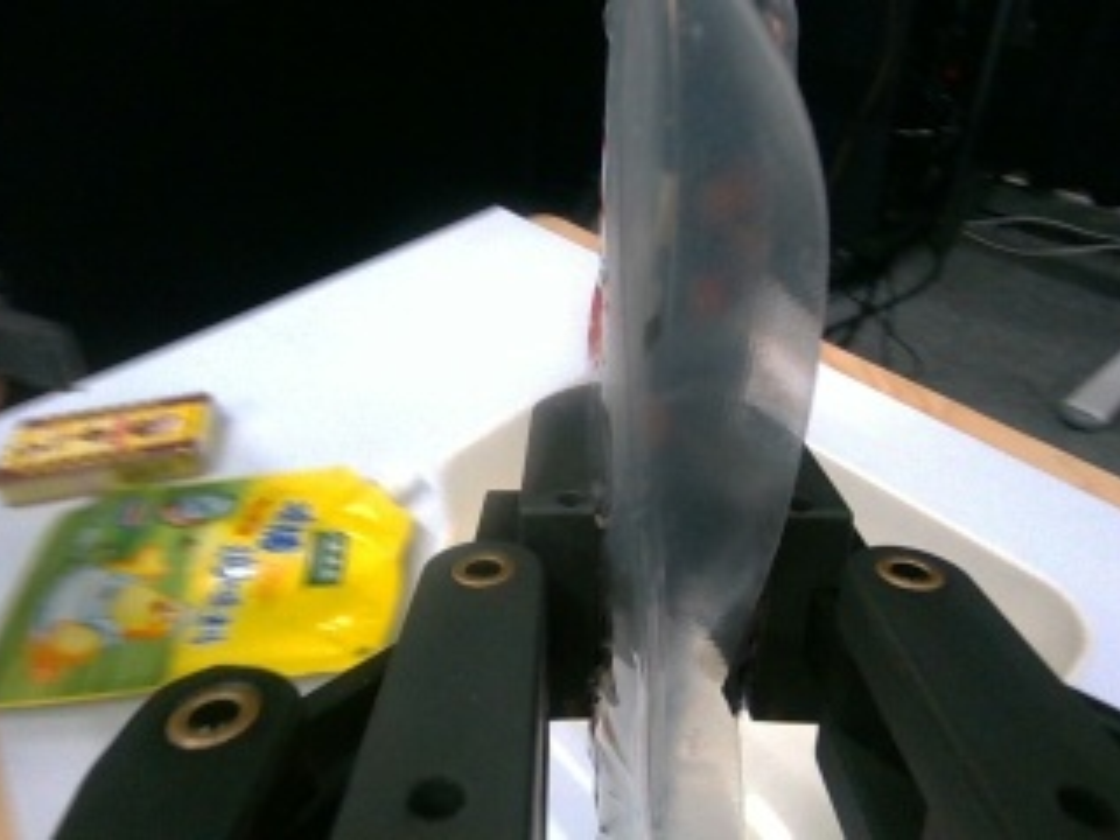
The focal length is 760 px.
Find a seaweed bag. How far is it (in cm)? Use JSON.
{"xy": [715, 183], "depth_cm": 6.1}
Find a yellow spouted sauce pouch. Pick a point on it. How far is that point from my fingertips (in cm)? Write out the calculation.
Where the fingertips would meet: at (636, 463), depth: about 11.2 cm
Yellow spouted sauce pouch: at (225, 572), depth: about 39.1 cm
Forward = object depth - fingertip depth = 39.1 - 11.2 = 27.9 cm
Right of the fingertips: about -18.9 cm
Down from the fingertips: about 7.3 cm
Total distance = sqrt(forward^2 + right^2 + down^2) = sqrt(27.9^2 + (-18.9)^2 + 7.3^2) = 34.5 cm
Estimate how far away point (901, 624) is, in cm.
6.4
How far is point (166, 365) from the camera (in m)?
0.57
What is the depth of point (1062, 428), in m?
1.37
